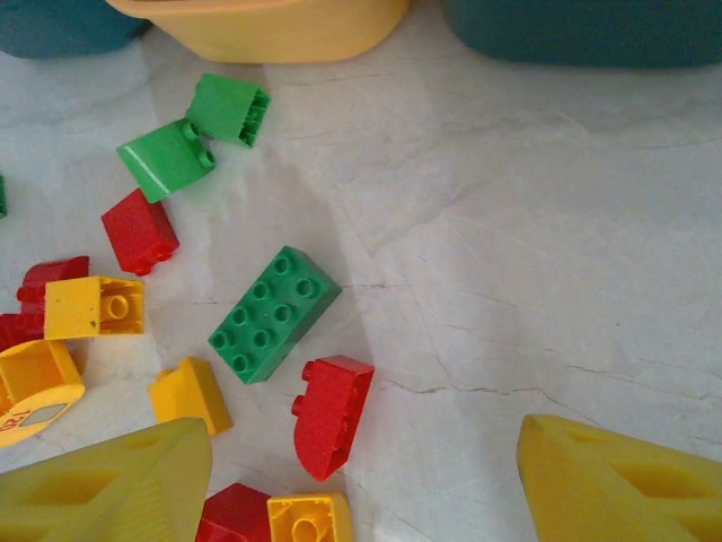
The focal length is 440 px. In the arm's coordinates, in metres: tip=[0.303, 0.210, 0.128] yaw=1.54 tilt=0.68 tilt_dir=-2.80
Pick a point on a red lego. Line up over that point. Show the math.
Red lego: at (329, 409)
Going straight down, the gripper lands at: (434, 389)
Error right in the image ≈ -0.040 m
Error up in the image ≈ -0.006 m
Image right, in the arm's axes = (cos(yaw), sin(yaw)) = (cos(1.54), sin(1.54)) = (0.031, 1.000)
Image up, in the arm's axes = (-sin(yaw), cos(yaw)) = (-1.000, 0.031)
Move = error right * image right + error up * image up = -0.040 * (0.031, 1.000) + (-0.006) * (-1.000, 0.031) = (0.005, -0.040) m
Goal = tip + move = (0.303, 0.210) + (0.005, -0.040) = (0.308, 0.170) m
Distance to move = sqrt(0.005^2 + (-0.040)^2) = 0.040 m
Lined up before the move (within 0.02 m)? 0.040 >= 0.02, so no
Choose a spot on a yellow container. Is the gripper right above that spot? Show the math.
Yellow container: at (223, 31)
Going straight down, the gripper lands at: (434, 389)
Error right in the image ≈ -0.085 m
Error up in the image ≈ 0.165 m
Image right, in the arm's axes = (cos(yaw), sin(yaw)) = (cos(1.54), sin(1.54)) = (0.031, 1.000)
Image up, in the arm's axes = (-sin(yaw), cos(yaw)) = (-1.000, 0.031)
Move = error right * image right + error up * image up = -0.085 * (0.031, 1.000) + 0.165 * (-1.000, 0.031) = (-0.168, -0.080) m
Goal = tip + move = (0.303, 0.210) + (-0.168, -0.080) = (0.135, 0.130) m
Distance to move = sqrt((-0.168)^2 + (-0.080)^2) = 0.186 m
Lined up (within 0.02 m)? 0.186 >= 0.02, so no
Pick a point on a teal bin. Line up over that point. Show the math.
Teal bin: at (578, 33)
Going straight down, the gripper lands at: (434, 389)
Error right in the image ≈ 0.064 m
Error up in the image ≈ 0.133 m
Image right, in the arm's axes = (cos(yaw), sin(yaw)) = (cos(1.54), sin(1.54)) = (0.031, 1.000)
Image up, in the arm's axes = (-sin(yaw), cos(yaw)) = (-1.000, 0.031)
Move = error right * image right + error up * image up = 0.064 * (0.031, 1.000) + 0.133 * (-1.000, 0.031) = (-0.131, 0.068) m
Goal = tip + move = (0.303, 0.210) + (-0.131, 0.068) = (0.172, 0.278) m
Distance to move = sqrt((-0.131)^2 + 0.068^2) = 0.148 m
Lined up before the move (within 0.02 m)? 0.148 >= 0.02, so no
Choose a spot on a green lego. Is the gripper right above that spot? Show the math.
Green lego: at (291, 293)
Going straight down, the gripper lands at: (434, 389)
Error right in the image ≈ -0.062 m
Error up in the image ≈ 0.045 m
Image right, in the arm's axes = (cos(yaw), sin(yaw)) = (cos(1.54), sin(1.54)) = (0.031, 1.000)
Image up, in the arm's axes = (-sin(yaw), cos(yaw)) = (-1.000, 0.031)
Move = error right * image right + error up * image up = -0.062 * (0.031, 1.000) + 0.045 * (-1.000, 0.031) = (-0.047, -0.061) m
Goal = tip + move = (0.303, 0.210) + (-0.047, -0.061) = (0.256, 0.149) m
Distance to move = sqrt((-0.047)^2 + (-0.061)^2) = 0.077 m
Lined up (within 0.02 m)? 0.077 >= 0.02, so no
